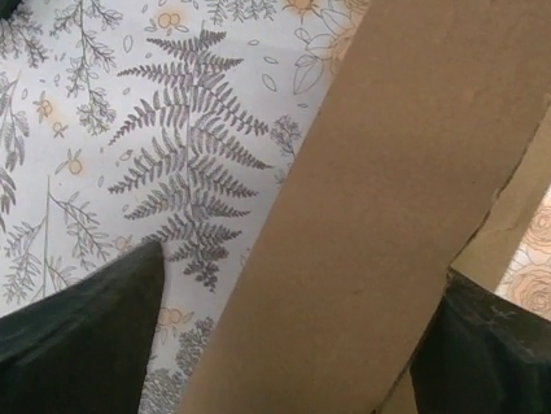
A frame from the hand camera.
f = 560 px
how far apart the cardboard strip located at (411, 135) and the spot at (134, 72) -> around 25.4 cm
